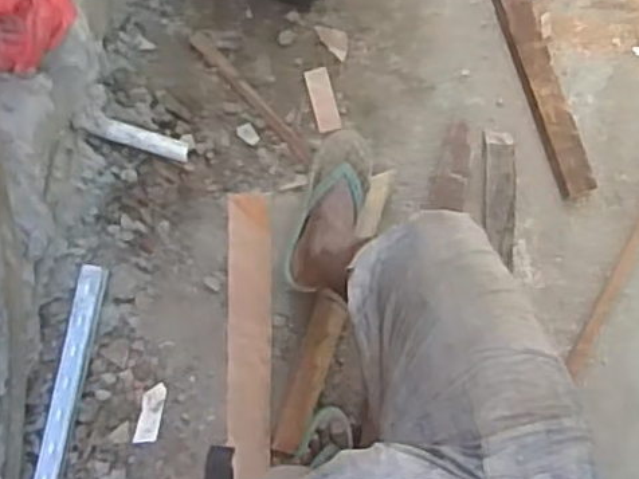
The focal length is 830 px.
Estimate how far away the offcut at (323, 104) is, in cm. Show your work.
Opposite edges: (314, 68), (331, 132)
Real size ≈ 12.1 cm
Apparent size = sqrt((331 - 314)^2 + (132 - 68)^2) = 66 px
Distance from the camera = focal length * real size / apparent size = 830 * 12.1 / 66 = 152.2 cm
